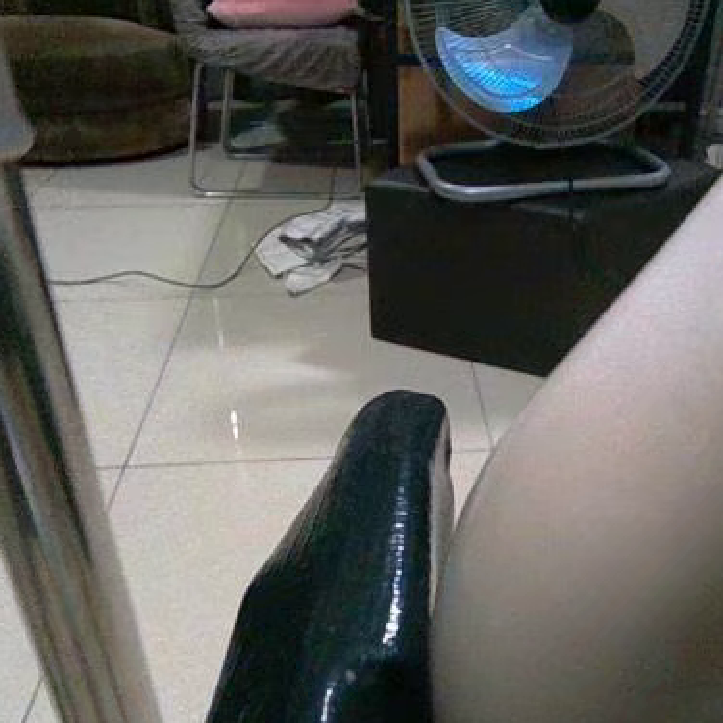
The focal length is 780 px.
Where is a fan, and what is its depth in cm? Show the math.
Position in the image: (554, 16)
Edge pixels: (416, 49), (689, 49)
Span in pixels = 689 - 416 = 273 px
Actual span ≈ 38.4 cm
Depth = focal length · actual span / span in pixels = 780 · 38.4 / 273 = 109.7 cm
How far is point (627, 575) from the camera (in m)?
0.064
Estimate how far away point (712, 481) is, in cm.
6.2
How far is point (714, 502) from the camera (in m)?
0.062
